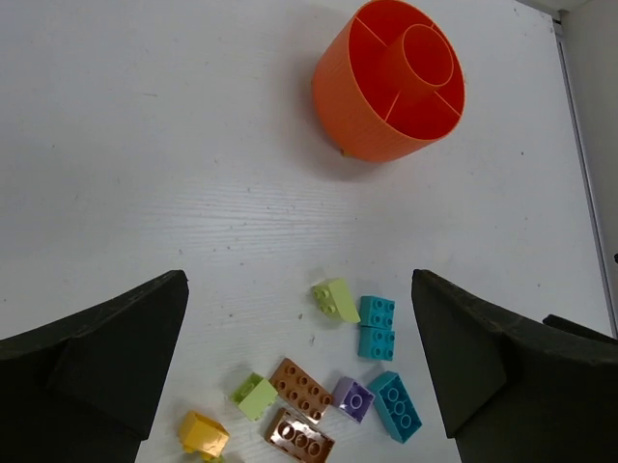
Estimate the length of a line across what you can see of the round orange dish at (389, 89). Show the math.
Physical size ≈ 14.4 cm
Edge pixels: (317, 114), (451, 47)
Apparent size = √((451 - 317)² + (114 - 47)²) = 150 px
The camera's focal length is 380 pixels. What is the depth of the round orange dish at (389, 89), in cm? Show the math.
Depth = focal length · physical size / apparent size = 380 · 14.4 / 150 = 36.5 cm
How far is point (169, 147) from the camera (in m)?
0.35
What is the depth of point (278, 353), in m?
0.36
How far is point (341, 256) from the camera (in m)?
0.41
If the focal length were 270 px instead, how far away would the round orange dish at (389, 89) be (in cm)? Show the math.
Depth = focal length · physical size / apparent size = 270 · 14.4 / 150 = 25.9 cm
